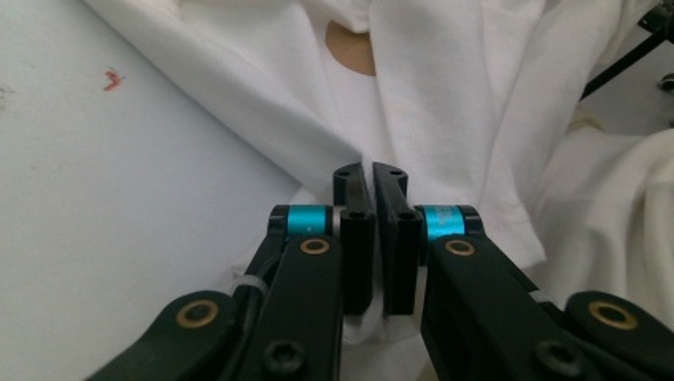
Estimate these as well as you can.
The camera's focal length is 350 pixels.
The range from the camera to point (380,143) is 136 millimetres.
Comparing how far point (193,232) and point (603,235) are from the camera, the nearer is point (193,232).
Weighing point (115,207) against point (460,302) for camera distance, the nearer is point (460,302).
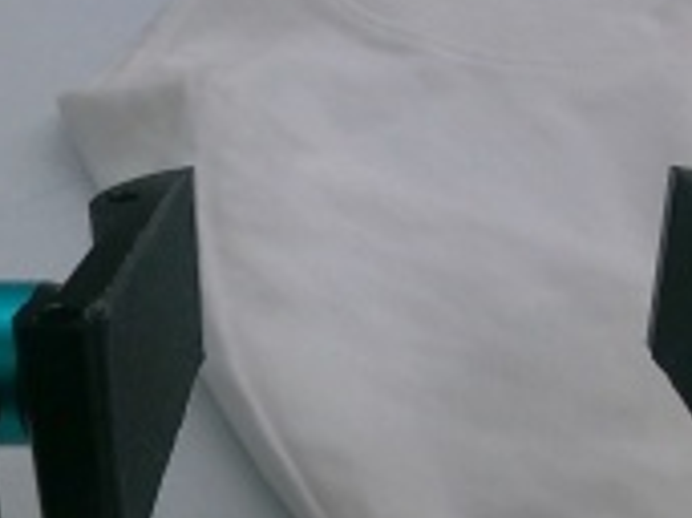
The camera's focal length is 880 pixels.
The range from the camera to point (491,159) is 219 millimetres.
Comparing how far point (430,26) and point (560,511) are from the camera, the nearer is point (560,511).
Weighing point (580,135) against point (265,309) for camera distance, the nearer is point (265,309).
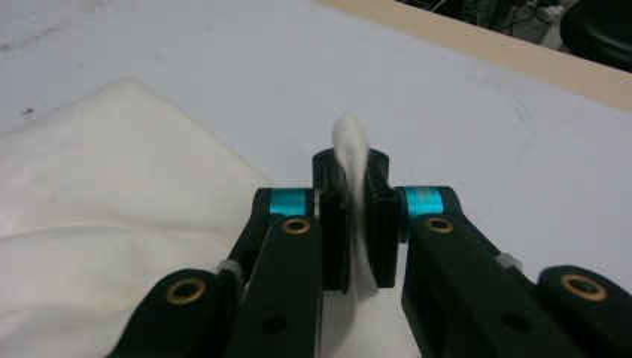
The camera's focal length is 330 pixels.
The range from the camera to point (391,129) is 202 millimetres.
Comparing how far point (133,205) and point (406,114) are from the camera, the nearer is point (133,205).
Weighing point (418,139) against point (35,109) for camera distance, the nearer is point (418,139).
